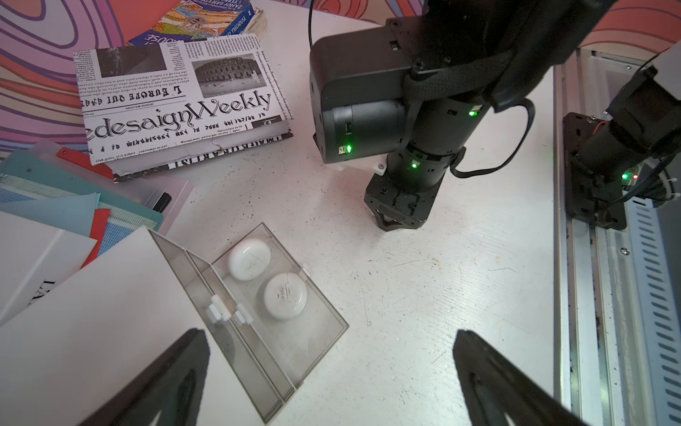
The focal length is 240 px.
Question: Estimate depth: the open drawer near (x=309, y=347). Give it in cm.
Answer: 27.1 centimetres

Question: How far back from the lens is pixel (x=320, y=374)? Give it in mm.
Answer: 259 millimetres

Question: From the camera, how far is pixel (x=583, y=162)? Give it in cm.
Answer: 35.8 centimetres

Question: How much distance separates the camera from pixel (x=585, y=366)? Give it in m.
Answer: 0.262 metres

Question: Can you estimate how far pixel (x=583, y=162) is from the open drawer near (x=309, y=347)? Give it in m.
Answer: 0.462 metres

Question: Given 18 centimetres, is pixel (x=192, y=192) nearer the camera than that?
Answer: no

